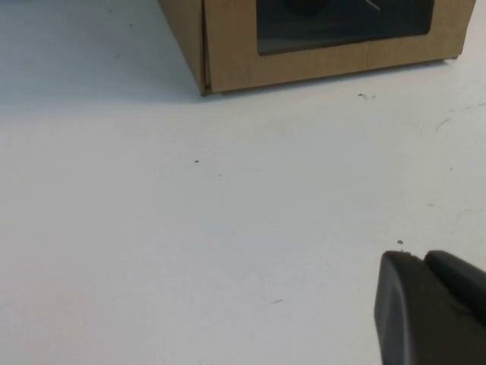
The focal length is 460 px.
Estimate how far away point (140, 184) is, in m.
0.342
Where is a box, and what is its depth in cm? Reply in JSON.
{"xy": [238, 43], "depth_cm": 41.3}
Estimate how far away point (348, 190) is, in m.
0.333
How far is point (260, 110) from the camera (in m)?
0.419
